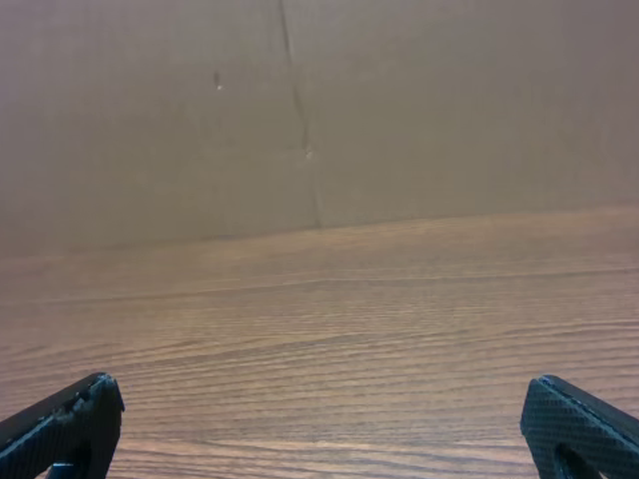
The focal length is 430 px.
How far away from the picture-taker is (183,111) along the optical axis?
590 millimetres

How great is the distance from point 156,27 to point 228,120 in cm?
14.2

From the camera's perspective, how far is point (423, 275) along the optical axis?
487 mm

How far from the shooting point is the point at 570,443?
7.8 centimetres

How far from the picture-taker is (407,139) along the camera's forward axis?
57.0 centimetres

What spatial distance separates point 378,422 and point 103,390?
0.859ft

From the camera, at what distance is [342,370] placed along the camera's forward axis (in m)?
0.369

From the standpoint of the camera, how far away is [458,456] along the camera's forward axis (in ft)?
0.913

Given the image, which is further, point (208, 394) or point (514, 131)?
point (514, 131)

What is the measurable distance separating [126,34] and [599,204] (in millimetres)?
661

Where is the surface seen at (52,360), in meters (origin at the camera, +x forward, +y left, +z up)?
(0.450, 0.279, -0.127)

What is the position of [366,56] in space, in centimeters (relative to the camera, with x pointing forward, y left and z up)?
(53.0, -5.8, 22.5)

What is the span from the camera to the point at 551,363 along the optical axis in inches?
13.27

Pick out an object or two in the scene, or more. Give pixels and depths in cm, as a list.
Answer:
- brown cardboard wall (326,107): 56.4 cm

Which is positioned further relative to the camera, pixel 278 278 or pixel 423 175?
pixel 423 175

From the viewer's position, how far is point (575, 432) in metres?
0.077

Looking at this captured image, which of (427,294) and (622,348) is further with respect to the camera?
(427,294)

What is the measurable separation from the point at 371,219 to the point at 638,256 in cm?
31.9
